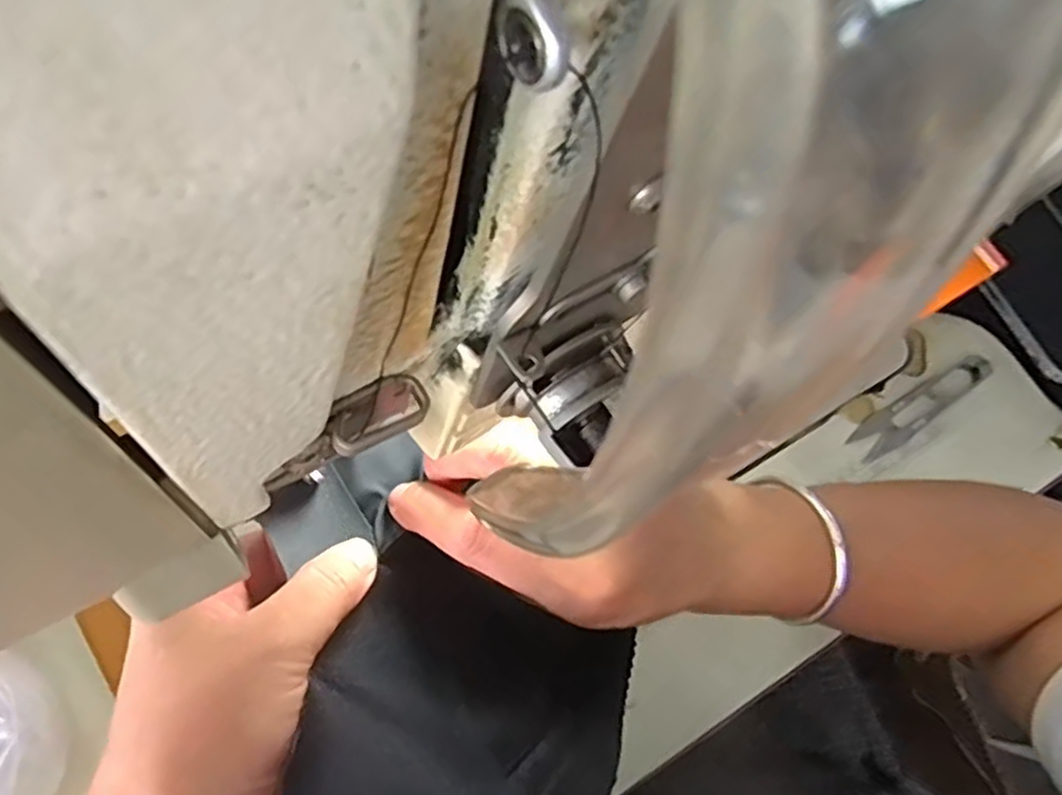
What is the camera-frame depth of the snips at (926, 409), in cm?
49.2
